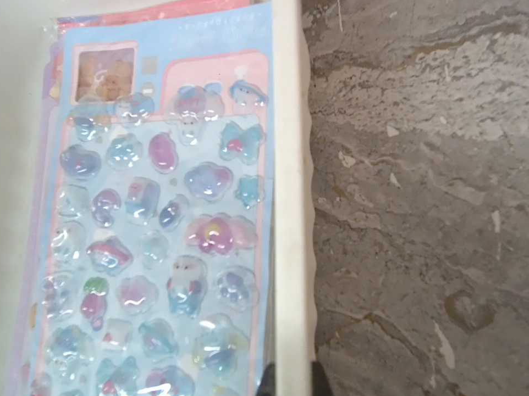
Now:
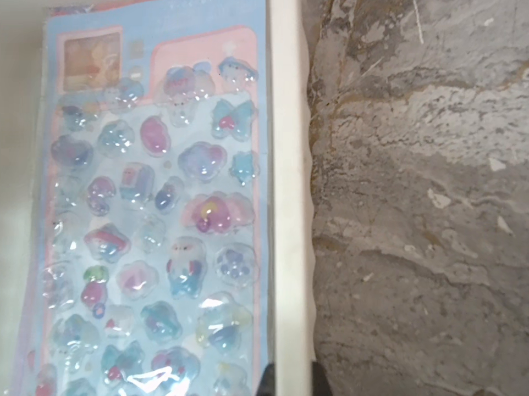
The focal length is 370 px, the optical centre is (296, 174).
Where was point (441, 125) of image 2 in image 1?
[352, 99]
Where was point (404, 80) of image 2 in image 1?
[326, 61]
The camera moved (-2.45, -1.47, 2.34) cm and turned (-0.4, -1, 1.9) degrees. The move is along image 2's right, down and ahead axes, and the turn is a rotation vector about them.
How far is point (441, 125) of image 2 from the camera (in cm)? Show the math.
Same point in image 1: (352, 99)
Lens distortion: small
Corrected for the turn = (352, 99) rotated by (0.4, 1, -1.9) degrees = (356, 94)
Shift in x = 356 - 441 = -85 px
Pixels from centre = 356 - 296 = 60 px
Depth = (focal length * move right - pixels from centre * move ahead) / shift = (370 * (-2.45) - 60 * 2.34) / (-85) = (-906.5 - 140.4) / (-85) = -1046.9 / (-85) = 12.3 cm
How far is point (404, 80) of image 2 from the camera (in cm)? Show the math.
Same point in image 1: (326, 61)
Lens distortion: small, but non-square pixels can throw off triangulation
Estimated depth: about 12.9 cm
